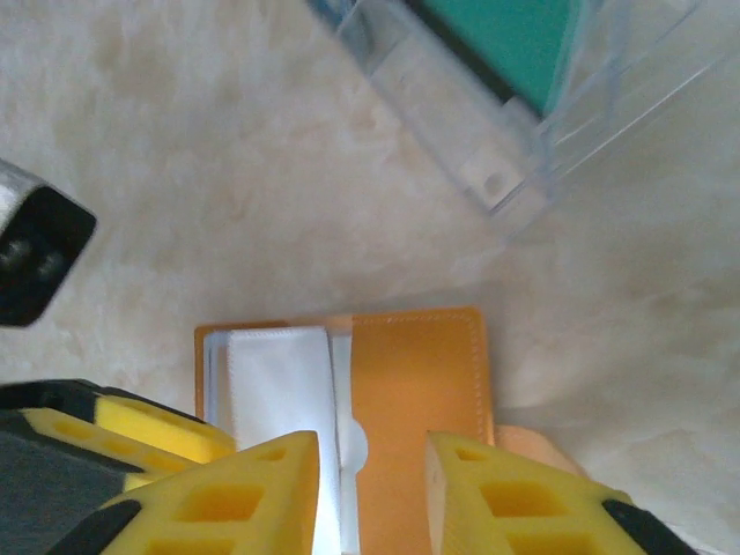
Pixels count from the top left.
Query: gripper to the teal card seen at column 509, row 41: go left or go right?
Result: right
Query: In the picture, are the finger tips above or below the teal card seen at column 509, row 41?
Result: below
